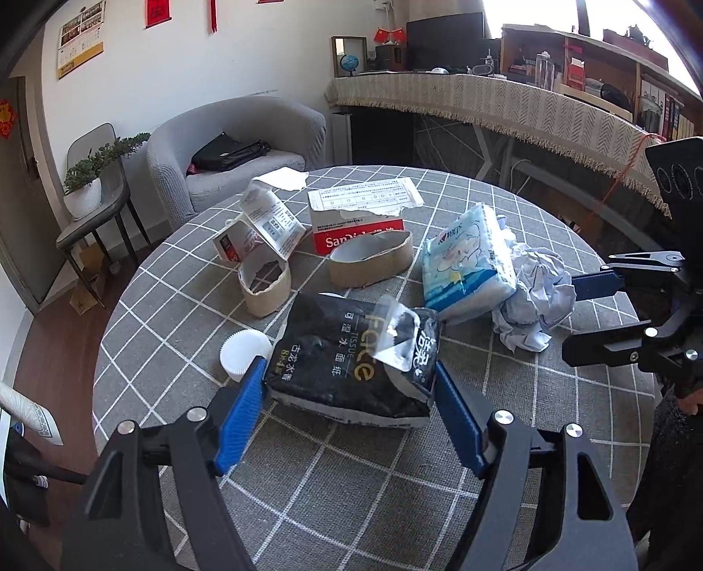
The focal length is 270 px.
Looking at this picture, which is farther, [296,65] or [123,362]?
[296,65]

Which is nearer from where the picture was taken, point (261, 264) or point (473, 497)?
point (473, 497)

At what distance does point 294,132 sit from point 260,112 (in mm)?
285

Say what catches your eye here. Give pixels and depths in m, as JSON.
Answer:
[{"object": "torn red-and-white box", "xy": [356, 228], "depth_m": 0.211}, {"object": "torn black tissue pack", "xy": [351, 360], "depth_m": 0.107}]

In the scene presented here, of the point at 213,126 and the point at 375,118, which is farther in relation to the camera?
the point at 375,118

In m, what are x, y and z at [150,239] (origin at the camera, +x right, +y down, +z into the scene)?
(-1.202, -0.314, 1.287)

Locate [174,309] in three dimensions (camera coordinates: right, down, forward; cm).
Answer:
(-13.3, 1.4, 17.4)

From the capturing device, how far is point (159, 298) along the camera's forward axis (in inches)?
7.23

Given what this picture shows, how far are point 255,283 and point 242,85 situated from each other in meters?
1.520

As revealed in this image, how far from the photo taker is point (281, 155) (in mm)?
1011

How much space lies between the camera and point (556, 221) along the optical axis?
0.250 metres

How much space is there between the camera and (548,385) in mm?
116

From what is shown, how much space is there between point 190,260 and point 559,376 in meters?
0.299

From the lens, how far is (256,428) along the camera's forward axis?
0.114 metres

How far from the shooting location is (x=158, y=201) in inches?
47.10

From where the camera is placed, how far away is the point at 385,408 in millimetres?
98

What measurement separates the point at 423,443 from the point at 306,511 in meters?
0.061

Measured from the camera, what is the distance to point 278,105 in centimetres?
98.4
